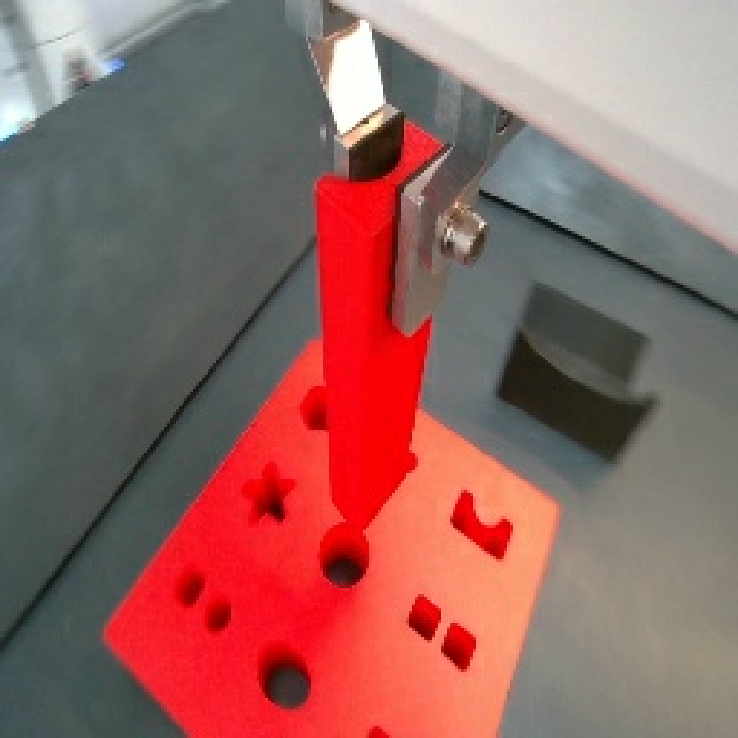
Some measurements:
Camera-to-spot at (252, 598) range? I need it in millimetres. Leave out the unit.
295
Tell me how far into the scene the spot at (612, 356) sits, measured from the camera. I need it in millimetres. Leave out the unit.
449
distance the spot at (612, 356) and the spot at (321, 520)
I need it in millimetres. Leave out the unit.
321
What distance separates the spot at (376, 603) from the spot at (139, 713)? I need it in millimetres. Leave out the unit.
171
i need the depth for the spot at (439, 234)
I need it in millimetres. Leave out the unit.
112
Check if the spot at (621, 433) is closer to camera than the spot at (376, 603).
No.
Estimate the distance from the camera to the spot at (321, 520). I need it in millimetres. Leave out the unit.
323
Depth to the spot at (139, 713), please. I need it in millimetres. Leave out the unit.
303
